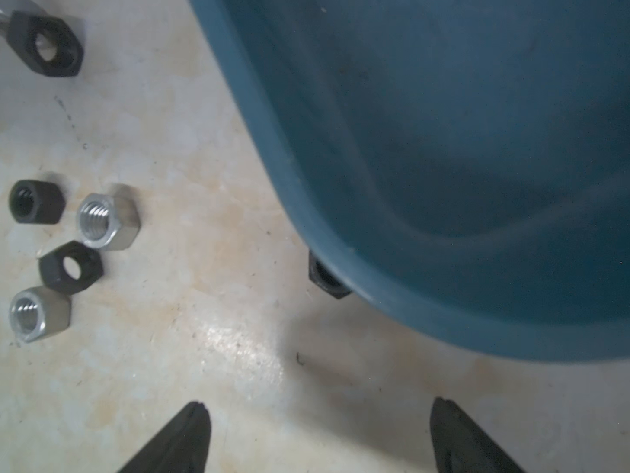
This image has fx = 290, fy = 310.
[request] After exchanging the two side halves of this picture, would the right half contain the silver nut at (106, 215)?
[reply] yes
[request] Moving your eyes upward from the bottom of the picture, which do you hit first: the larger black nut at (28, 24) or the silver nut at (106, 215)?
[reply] the silver nut
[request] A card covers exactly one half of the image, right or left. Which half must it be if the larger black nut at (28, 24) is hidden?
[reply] left
